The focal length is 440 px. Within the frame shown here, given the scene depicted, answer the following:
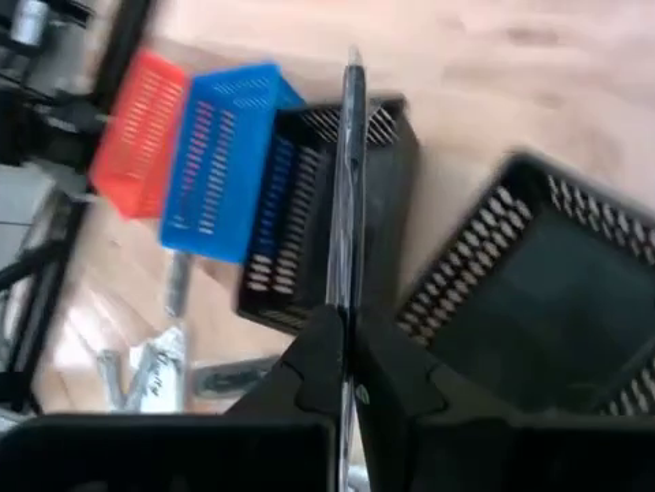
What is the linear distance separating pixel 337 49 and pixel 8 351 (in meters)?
0.655

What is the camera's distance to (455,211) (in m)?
0.289

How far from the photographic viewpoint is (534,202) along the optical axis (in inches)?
9.81

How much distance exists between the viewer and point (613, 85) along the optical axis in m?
0.246

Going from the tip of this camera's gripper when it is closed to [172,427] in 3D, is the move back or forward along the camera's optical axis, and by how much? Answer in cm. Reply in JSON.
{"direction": "back", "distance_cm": 7.5}

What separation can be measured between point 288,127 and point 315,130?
0.020m

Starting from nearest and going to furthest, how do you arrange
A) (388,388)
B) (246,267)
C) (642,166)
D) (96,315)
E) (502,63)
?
(388,388) < (642,166) < (502,63) < (246,267) < (96,315)

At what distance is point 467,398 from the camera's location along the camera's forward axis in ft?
0.211

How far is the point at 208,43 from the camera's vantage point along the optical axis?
0.476 meters

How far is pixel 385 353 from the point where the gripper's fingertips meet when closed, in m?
0.031

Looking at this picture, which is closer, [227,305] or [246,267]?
[246,267]

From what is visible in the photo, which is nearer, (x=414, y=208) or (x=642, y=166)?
(x=642, y=166)

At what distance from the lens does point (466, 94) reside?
0.295m

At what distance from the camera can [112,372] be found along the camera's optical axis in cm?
50.3

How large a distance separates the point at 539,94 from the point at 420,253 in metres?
0.117

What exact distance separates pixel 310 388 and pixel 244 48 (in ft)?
1.437

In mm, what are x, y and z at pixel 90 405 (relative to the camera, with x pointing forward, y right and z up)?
(526, -289, -194)

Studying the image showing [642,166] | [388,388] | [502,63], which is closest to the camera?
[388,388]

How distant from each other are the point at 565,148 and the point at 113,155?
0.422 m

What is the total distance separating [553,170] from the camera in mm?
208

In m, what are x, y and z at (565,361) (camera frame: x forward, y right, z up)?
(0.241, 0.126, -0.061)

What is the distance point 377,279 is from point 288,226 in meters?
0.095

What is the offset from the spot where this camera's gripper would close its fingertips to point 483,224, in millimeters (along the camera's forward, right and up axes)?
(130, 77, 30)

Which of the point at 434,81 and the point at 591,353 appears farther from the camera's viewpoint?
the point at 434,81

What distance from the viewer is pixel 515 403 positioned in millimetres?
252

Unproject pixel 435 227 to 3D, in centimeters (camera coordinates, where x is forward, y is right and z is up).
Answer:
(29.5, 7.0, 1.2)

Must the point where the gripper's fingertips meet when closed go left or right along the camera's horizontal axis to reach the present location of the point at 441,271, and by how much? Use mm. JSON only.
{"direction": "right", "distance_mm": 56}
